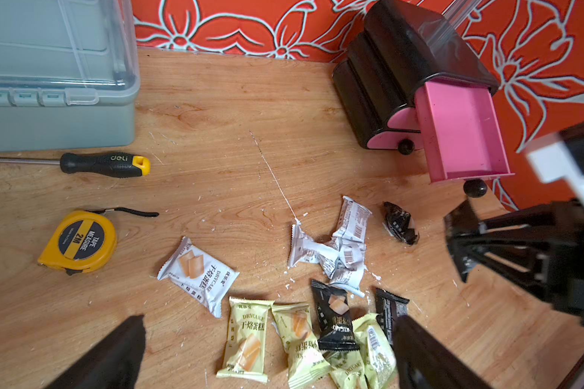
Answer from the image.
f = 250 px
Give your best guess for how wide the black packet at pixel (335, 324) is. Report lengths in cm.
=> roughly 4.2 centimeters
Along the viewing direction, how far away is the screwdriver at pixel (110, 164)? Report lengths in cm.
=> It's roughly 31.5 centimeters from the lens.
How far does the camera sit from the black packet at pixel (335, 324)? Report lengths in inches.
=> Around 12.0 inches.
